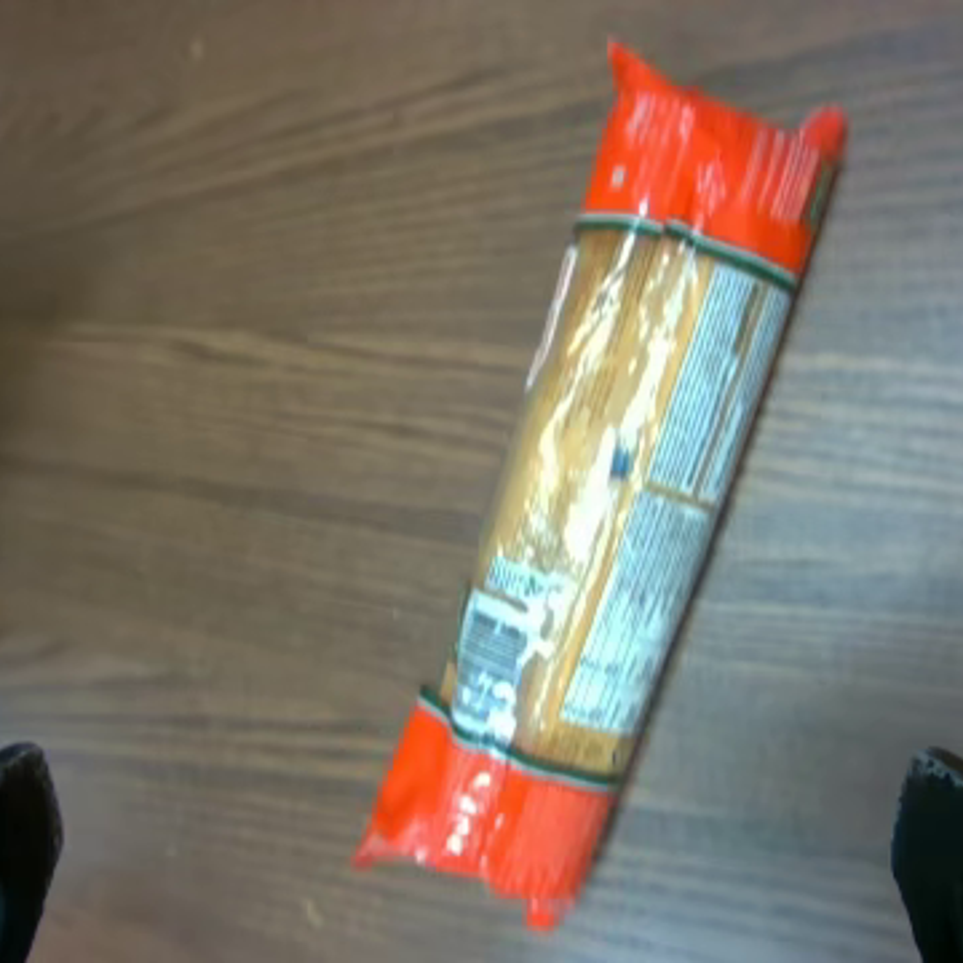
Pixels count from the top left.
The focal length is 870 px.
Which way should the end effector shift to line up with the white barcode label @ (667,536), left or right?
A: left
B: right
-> B
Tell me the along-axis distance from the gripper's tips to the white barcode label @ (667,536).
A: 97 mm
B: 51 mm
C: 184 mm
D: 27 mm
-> C
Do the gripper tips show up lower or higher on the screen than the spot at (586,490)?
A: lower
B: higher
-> A
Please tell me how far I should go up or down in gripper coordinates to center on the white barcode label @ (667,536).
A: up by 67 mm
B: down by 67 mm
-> B
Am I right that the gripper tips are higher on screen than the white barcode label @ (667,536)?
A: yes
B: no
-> B
